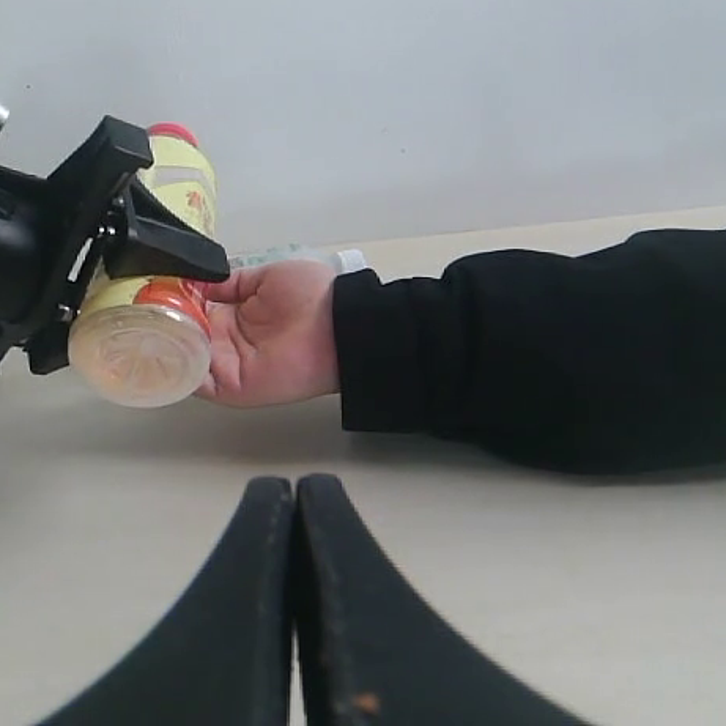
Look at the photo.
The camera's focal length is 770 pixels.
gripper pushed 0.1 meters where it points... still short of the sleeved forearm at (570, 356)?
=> Yep
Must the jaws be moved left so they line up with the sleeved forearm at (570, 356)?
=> Nope
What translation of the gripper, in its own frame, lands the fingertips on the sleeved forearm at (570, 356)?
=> 0.134 meters to the right, 0.069 meters down, 0.230 meters forward
